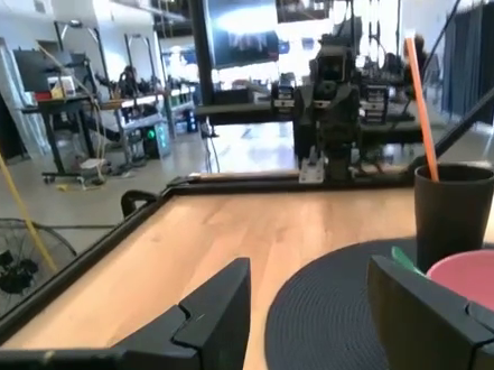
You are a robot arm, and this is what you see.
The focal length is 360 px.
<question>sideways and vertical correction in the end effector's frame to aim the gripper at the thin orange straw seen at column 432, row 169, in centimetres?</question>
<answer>It's 16.4 centimetres right and 4.3 centimetres down in the gripper's frame.</answer>
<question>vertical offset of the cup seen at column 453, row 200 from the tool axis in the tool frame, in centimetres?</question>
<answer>In the gripper frame, the vertical correction needed to align with the cup seen at column 453, row 200 is 5.8 centimetres down.</answer>
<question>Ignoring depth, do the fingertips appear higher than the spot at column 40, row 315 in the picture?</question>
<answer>Yes.</answer>
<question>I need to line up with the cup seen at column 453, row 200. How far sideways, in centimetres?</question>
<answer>Around 16.1 centimetres right.</answer>
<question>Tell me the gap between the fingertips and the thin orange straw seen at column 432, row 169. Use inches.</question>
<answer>It's 13.2 inches.</answer>
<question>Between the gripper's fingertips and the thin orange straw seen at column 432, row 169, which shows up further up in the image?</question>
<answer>In the image, the thin orange straw seen at column 432, row 169 appears further up.</answer>
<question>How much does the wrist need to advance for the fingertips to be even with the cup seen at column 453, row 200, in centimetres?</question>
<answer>23.0 centimetres ahead.</answer>
